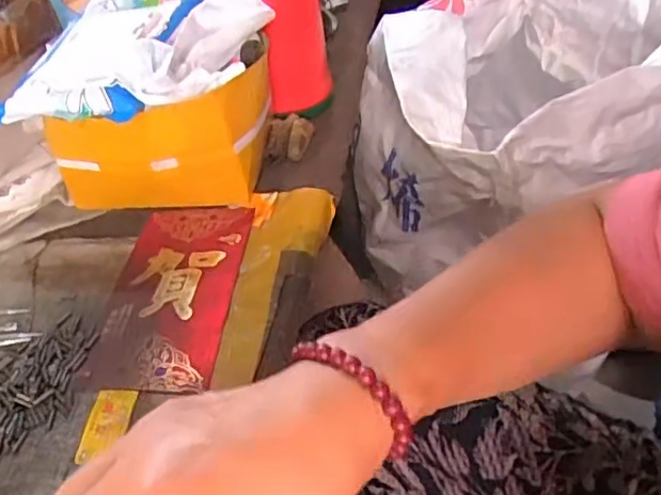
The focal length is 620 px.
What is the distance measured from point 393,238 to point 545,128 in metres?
0.24

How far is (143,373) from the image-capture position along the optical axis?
1.215ft

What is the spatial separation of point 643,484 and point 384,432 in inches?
11.45

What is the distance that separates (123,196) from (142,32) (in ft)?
0.42

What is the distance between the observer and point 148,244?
1.515 feet

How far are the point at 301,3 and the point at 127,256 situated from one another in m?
0.27

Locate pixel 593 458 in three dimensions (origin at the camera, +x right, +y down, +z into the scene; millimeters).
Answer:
(183, 147, 461)

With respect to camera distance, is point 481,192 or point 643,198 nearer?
point 643,198

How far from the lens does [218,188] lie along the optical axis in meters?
0.48

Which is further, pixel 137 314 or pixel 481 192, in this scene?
pixel 481 192

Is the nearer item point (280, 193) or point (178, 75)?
point (178, 75)

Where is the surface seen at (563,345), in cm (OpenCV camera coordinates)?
(12.4, 5.2, 34.8)

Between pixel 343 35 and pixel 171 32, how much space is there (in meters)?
0.30

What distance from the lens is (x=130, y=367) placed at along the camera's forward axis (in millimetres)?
374

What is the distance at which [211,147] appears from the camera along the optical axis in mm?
451

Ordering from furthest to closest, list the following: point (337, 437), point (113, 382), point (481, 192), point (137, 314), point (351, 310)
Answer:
point (481, 192) → point (351, 310) → point (137, 314) → point (113, 382) → point (337, 437)

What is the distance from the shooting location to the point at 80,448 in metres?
0.34

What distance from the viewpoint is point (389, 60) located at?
636mm

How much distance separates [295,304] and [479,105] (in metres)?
0.59

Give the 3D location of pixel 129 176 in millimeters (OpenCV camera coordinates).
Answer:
(-154, -54, 463)

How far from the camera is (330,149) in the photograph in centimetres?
54.1

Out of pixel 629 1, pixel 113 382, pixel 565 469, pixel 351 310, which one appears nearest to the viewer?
pixel 113 382

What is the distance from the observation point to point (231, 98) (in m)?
0.44
